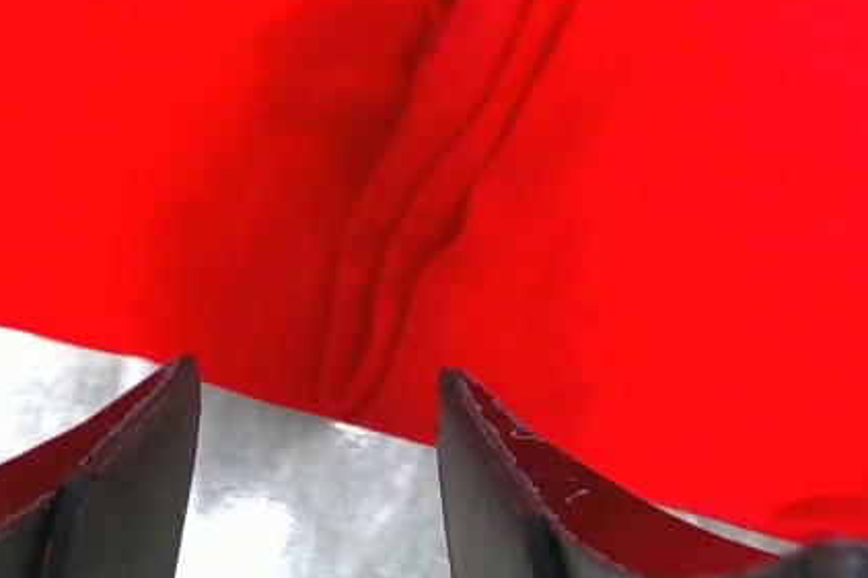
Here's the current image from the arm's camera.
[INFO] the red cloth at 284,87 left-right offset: left: 0.9 cm
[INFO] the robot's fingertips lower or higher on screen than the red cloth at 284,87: lower
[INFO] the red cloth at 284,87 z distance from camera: 17.6 cm
